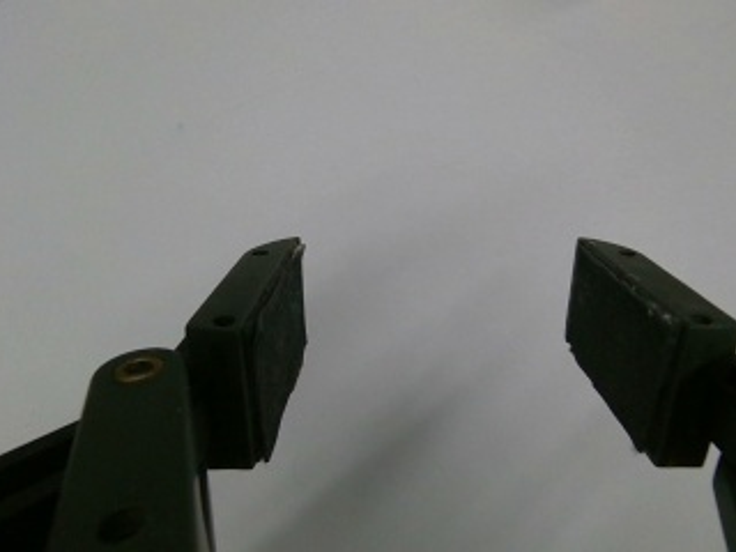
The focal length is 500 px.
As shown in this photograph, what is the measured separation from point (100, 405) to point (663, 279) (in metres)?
0.090

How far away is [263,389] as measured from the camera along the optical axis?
0.257ft

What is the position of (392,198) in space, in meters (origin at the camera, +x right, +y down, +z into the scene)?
(0.009, -0.027, 0.175)

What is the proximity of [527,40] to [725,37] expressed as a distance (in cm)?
10.2

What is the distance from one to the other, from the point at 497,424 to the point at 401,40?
0.550ft

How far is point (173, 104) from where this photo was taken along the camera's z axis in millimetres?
194

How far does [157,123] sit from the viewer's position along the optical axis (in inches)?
7.44

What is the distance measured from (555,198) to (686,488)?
0.100 metres

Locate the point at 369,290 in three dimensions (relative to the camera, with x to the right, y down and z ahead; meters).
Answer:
(0.001, 0.005, 0.157)

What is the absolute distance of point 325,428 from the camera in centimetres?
13.6

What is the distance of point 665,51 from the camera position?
0.727 ft

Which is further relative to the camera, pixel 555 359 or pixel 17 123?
pixel 17 123

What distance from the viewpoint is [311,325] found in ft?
0.494

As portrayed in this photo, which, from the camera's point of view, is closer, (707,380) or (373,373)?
(707,380)

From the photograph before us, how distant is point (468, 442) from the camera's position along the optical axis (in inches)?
5.30

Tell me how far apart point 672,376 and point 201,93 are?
0.616 ft

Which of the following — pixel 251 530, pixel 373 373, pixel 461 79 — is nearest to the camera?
pixel 251 530

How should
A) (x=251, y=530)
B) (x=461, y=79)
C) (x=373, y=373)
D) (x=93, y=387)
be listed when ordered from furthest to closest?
(x=461, y=79) → (x=373, y=373) → (x=251, y=530) → (x=93, y=387)

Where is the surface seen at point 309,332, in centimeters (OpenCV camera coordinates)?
(-1.7, 1.7, 15.0)

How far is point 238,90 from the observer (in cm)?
19.9

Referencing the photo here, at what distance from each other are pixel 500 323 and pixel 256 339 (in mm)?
96

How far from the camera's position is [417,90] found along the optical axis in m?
0.202

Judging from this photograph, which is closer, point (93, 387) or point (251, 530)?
point (93, 387)
